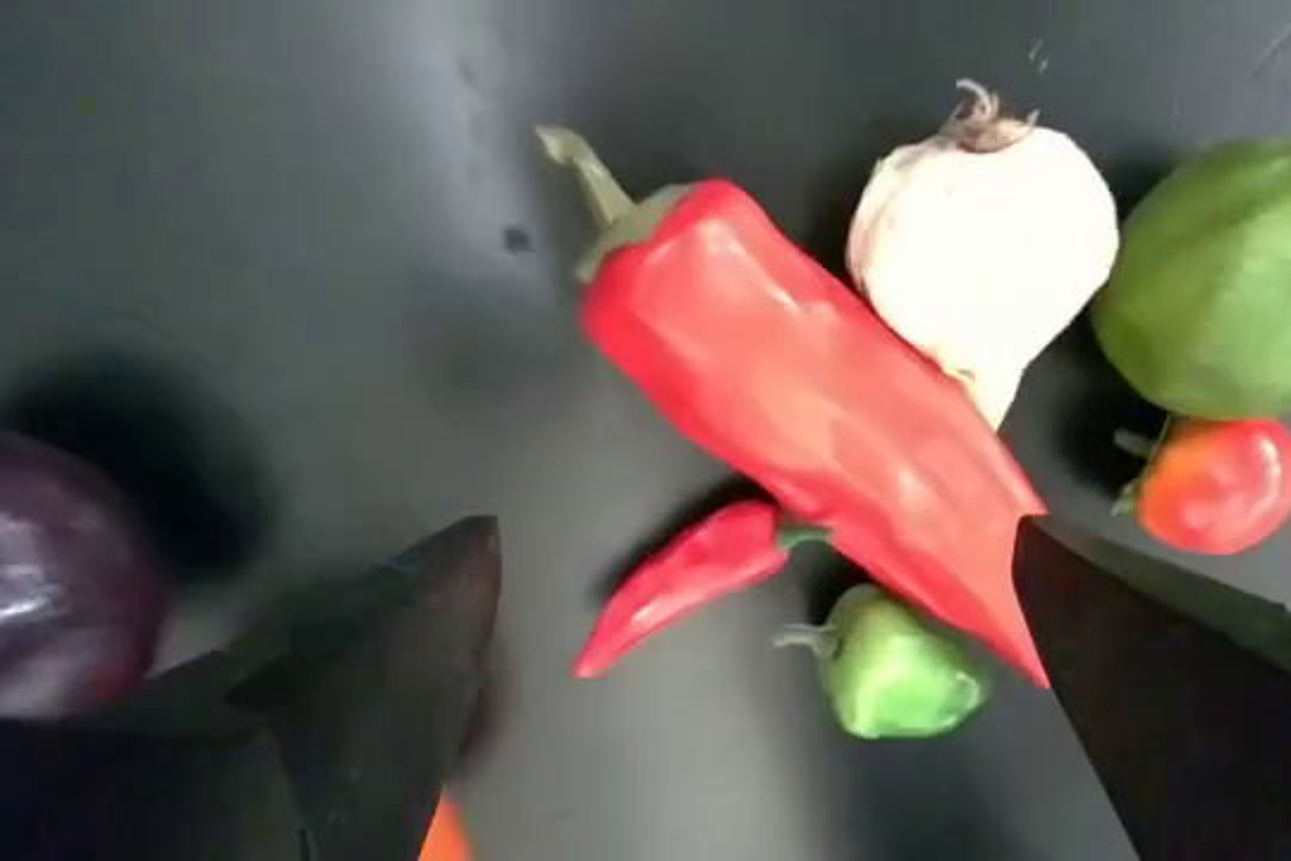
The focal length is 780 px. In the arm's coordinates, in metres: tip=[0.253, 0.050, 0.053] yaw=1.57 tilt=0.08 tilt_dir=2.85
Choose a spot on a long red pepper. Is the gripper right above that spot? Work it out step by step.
Long red pepper: at (804, 405)
Going straight down, the gripper lands at: (760, 481)
Gap right in the image ≈ 0.007 m
Gap up in the image ≈ 0.015 m
Image right, in the arm's axes = (cos(yaw), sin(yaw)) = (cos(1.57), sin(1.57)) = (0.001, 1.000)
Image up, in the arm's axes = (-sin(yaw), cos(yaw)) = (-1.000, 0.001)
Move = gap right · image right + gap up · image up = 0.007 · (0.001, 1.000) + 0.015 · (-1.000, 0.001) = (-0.015, 0.007) m
Goal = tip + move = (0.253, 0.050) + (-0.015, 0.007) = (0.238, 0.057) m
Length of the move = √((-0.015)² + 0.007²) = 0.017 m
Lined up (within 0.02 m)? 0.017 < 0.02, so yes
